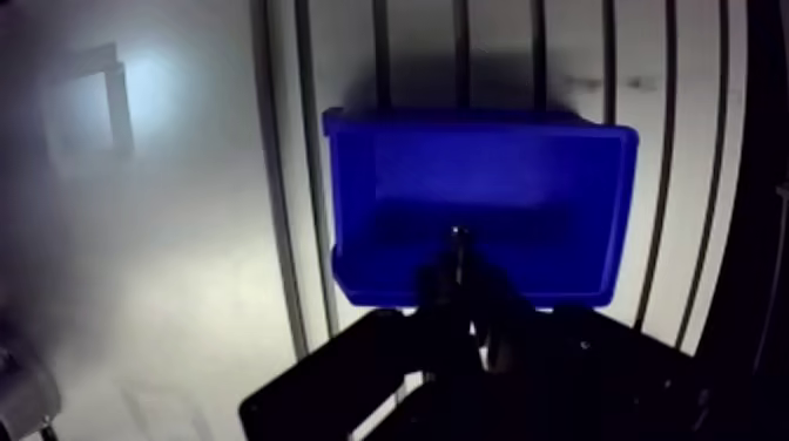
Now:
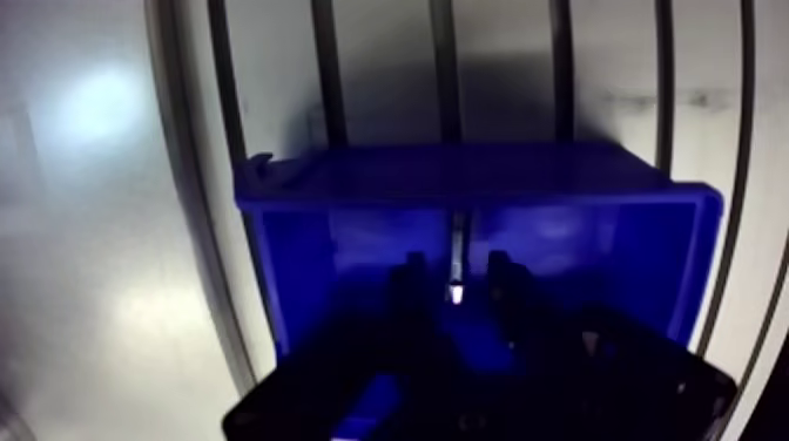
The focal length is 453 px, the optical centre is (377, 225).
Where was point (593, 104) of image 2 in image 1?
[559, 85]
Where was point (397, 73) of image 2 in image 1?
[428, 59]
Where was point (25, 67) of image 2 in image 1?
[123, 35]
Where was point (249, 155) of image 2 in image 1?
[320, 110]
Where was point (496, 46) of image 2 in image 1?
[494, 44]
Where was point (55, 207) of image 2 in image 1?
[138, 151]
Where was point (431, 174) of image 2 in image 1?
[458, 116]
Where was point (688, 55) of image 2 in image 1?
[626, 53]
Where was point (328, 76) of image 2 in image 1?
[379, 59]
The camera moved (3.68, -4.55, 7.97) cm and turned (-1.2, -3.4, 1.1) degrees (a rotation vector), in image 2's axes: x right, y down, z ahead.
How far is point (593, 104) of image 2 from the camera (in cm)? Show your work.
Same point in image 1: (559, 85)
Lens distortion: too large to triangulate
Estimated depth ≈ 17.3 cm
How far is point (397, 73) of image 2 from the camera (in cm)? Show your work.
Same point in image 1: (428, 59)
Lens distortion: too large to triangulate
Estimated depth ≈ 18.1 cm
